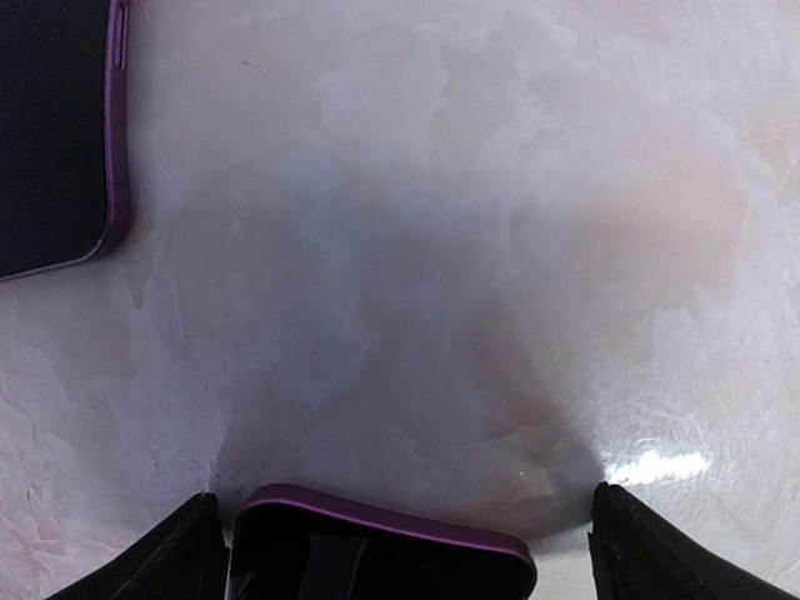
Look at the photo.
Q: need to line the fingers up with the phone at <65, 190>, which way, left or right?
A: From what I can see, left.
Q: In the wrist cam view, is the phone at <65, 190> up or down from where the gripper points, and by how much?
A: I'd say 7.6 centimetres up.
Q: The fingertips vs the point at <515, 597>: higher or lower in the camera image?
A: In the camera image, the fingertips appear higher than the point at <515, 597>.
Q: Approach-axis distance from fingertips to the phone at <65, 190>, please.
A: The phone at <65, 190> is 1.7 centimetres ahead.
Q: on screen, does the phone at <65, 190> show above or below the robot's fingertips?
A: In the shot, the phone at <65, 190> is above the robot's fingertips.
